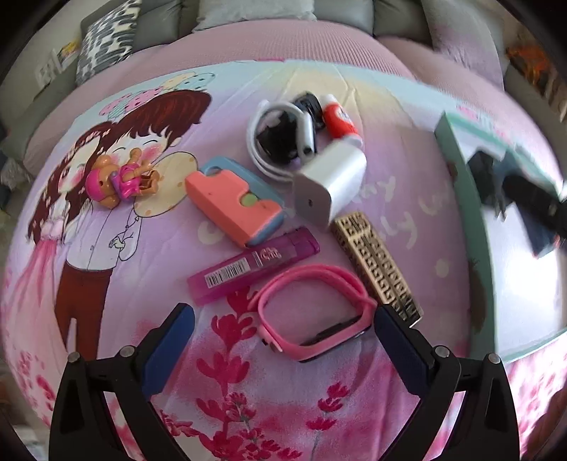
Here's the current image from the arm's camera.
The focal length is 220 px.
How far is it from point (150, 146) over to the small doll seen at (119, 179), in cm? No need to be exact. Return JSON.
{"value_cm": 6}
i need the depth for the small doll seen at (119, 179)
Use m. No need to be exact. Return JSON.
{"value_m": 0.13}
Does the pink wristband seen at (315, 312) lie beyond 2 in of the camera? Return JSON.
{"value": true}
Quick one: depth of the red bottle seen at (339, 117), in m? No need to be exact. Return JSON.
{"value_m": 0.15}
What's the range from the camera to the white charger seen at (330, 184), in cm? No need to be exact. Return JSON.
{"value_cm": 11}
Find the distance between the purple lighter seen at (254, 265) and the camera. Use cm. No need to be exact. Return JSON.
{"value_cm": 12}
